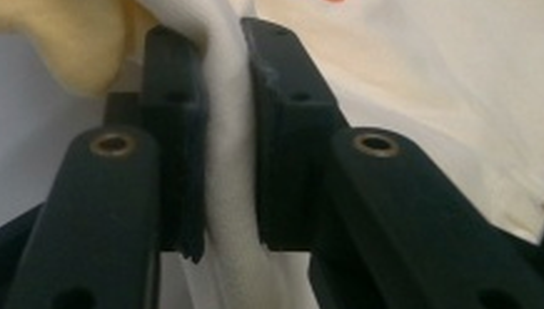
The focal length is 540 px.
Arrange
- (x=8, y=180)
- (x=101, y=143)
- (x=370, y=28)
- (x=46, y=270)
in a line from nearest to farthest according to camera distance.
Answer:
(x=46, y=270) → (x=101, y=143) → (x=8, y=180) → (x=370, y=28)

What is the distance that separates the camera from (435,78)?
24.3 centimetres

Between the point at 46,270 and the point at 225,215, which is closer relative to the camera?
the point at 46,270

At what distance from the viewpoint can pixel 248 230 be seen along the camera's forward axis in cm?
9.8

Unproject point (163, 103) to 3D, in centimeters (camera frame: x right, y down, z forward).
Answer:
(-1.7, -0.8, 8.4)

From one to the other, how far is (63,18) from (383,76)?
0.148m

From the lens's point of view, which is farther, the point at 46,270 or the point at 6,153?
the point at 6,153

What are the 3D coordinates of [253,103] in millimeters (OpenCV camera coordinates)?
(-4, -10, 101)

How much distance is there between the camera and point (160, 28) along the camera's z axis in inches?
4.26

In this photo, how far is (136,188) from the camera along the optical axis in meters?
0.069

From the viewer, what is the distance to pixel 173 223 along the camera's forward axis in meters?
0.090

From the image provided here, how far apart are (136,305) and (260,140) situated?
4.7 centimetres

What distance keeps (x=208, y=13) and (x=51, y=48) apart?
4.0 cm

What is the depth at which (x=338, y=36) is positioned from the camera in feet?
0.747

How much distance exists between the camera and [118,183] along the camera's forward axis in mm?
70

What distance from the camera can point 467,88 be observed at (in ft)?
0.819

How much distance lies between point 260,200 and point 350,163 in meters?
0.022

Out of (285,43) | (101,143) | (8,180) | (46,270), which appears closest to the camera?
(46,270)

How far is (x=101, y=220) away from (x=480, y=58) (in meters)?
0.235

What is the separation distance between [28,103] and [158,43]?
93 mm

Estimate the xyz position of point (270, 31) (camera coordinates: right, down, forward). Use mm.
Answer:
(-1, -26, 114)

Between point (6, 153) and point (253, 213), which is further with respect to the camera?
point (6, 153)

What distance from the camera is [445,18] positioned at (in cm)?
26.3
